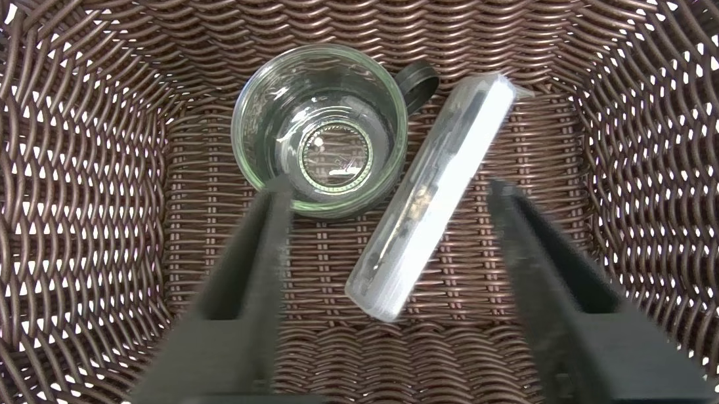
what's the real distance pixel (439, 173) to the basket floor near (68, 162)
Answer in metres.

Estimated: 0.170 m.

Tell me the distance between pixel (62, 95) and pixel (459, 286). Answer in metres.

roughly 0.208 m

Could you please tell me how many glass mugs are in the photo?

There is one glass mug.

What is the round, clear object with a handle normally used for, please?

Holding drinks.

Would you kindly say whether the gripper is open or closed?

The gripper is open.

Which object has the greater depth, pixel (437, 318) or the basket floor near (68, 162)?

Pixel (437, 318) lies farther out.

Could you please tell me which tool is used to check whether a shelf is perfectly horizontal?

A spirit level.

